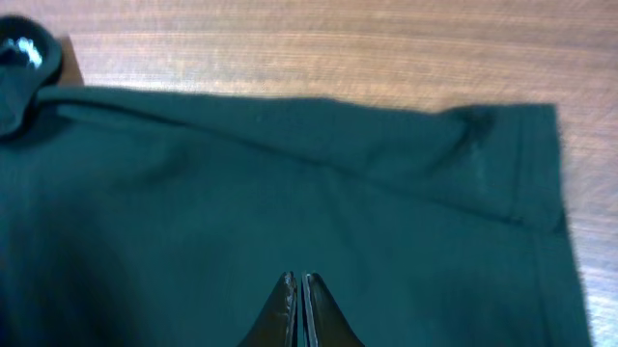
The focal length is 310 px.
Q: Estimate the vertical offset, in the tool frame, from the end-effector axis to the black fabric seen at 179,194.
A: down by 28mm
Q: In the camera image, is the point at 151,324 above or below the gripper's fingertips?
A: below
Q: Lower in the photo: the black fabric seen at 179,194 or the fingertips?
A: the fingertips
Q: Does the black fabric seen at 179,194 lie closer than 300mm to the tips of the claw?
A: yes
